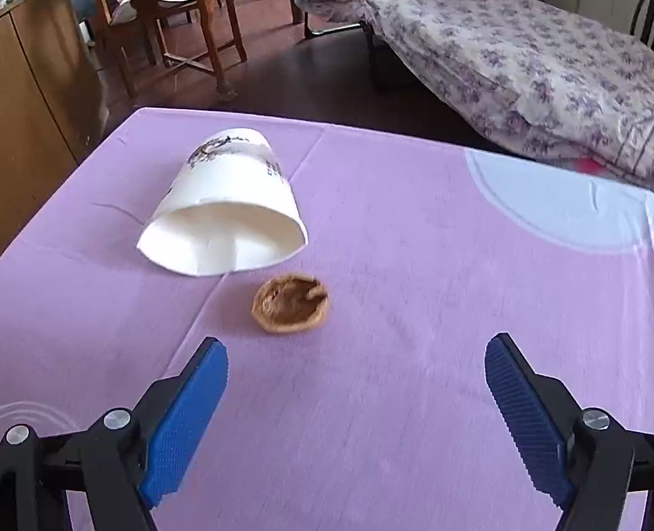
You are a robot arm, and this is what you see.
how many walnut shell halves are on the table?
just one
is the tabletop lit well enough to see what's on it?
Yes, the tabletop is bright and everything on it is easy to see.
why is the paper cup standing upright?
It isn't upright, the paper cup is lying on its side.
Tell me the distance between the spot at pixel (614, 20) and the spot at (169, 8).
162.8 cm
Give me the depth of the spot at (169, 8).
99.6 cm
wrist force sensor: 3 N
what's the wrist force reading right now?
The wrist force sensor reads 3 N.
